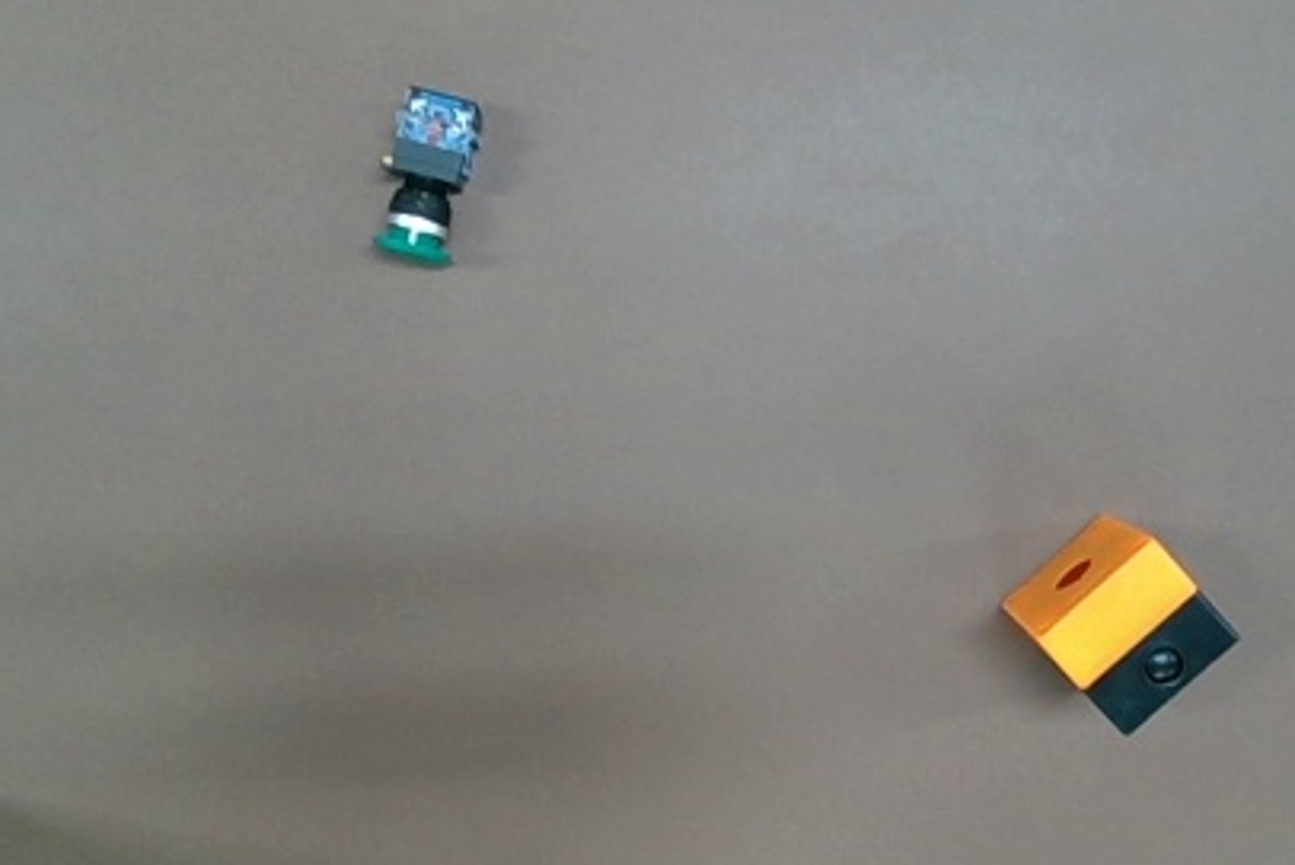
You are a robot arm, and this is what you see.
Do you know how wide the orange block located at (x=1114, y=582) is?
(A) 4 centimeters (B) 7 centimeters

B

